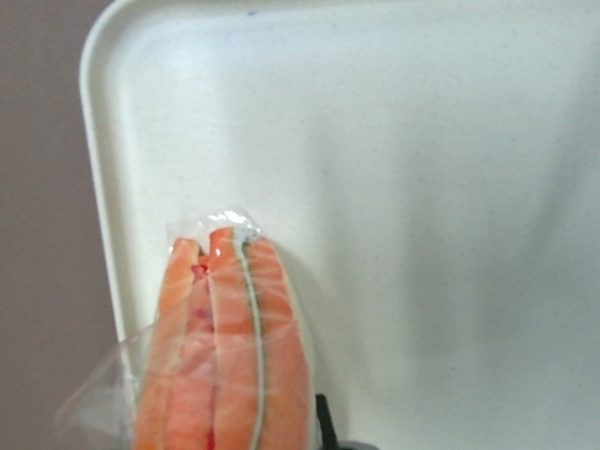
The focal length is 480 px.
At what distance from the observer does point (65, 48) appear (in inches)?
7.12

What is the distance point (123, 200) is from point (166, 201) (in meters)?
0.018

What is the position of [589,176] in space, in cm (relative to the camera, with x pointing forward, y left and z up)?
(17.3, -10.2, 1.7)

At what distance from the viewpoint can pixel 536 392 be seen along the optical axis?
0.191m

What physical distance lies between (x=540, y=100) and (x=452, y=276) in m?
0.068

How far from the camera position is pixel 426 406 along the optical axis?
0.643 feet

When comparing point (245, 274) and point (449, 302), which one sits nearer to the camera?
point (245, 274)

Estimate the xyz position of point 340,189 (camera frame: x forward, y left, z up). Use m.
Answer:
(0.180, -0.015, 0.013)

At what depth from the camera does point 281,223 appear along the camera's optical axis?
18.5 cm

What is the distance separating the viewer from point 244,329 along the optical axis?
0.439 feet

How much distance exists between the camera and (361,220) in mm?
182

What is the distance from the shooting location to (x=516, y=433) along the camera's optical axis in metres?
0.195

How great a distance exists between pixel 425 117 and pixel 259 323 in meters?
0.094

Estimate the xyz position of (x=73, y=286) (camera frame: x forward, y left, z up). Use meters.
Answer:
(0.203, 0.100, -0.027)

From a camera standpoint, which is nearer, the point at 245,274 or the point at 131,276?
the point at 245,274

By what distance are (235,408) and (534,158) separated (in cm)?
13.4

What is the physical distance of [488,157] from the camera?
174 millimetres

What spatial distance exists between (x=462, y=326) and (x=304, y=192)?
8.1cm

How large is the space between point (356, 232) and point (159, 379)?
93 millimetres

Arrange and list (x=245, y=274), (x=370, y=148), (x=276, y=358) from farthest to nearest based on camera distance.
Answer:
(x=370, y=148) → (x=245, y=274) → (x=276, y=358)

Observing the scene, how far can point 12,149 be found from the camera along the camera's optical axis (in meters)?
0.191

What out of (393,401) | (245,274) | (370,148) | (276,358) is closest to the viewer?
(276,358)

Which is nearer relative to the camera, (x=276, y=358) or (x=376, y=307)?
(x=276, y=358)
